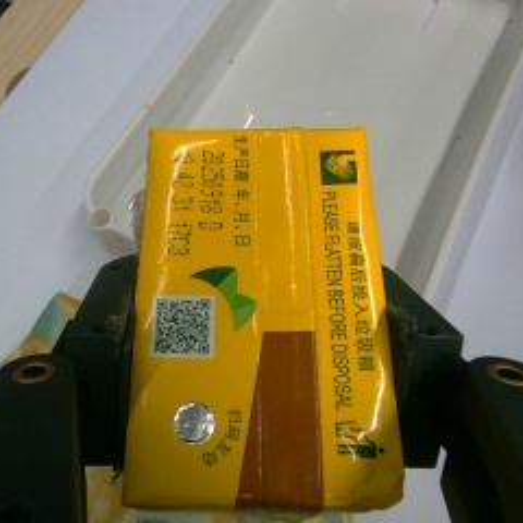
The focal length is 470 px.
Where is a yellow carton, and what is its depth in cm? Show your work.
Location: (262, 430)
Endpoints: (138, 321), (384, 321)
Size in the image = 384 - 138 = 246 px
True size ≈ 4.2 cm
Distance = focal length · true size / size in the image = 470 · 4.2 / 246 = 8.0 cm
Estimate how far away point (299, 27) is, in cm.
37.0
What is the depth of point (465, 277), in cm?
27.7
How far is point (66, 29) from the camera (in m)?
0.405
